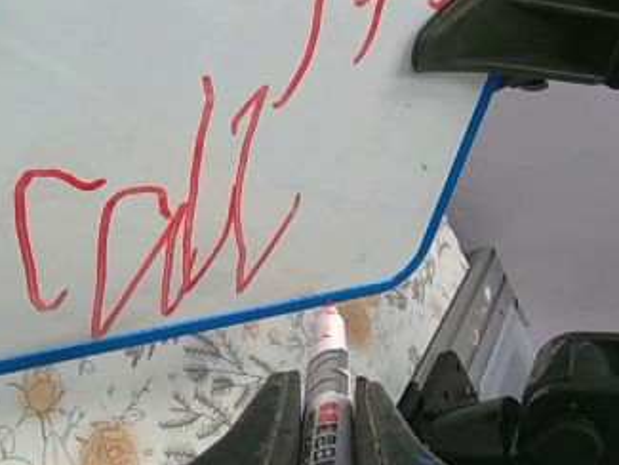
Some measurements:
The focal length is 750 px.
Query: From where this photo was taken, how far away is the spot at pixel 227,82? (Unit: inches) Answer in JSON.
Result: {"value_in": 8.3}
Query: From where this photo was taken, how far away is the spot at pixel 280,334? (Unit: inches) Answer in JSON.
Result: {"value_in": 15.9}
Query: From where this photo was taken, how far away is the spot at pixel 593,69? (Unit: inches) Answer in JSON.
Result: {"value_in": 10.8}
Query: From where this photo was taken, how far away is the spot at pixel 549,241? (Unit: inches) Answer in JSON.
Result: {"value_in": 27.9}
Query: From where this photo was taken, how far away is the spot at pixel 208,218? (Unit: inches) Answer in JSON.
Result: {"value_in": 9.2}
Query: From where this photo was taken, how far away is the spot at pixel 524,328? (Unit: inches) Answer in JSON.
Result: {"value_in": 29.8}
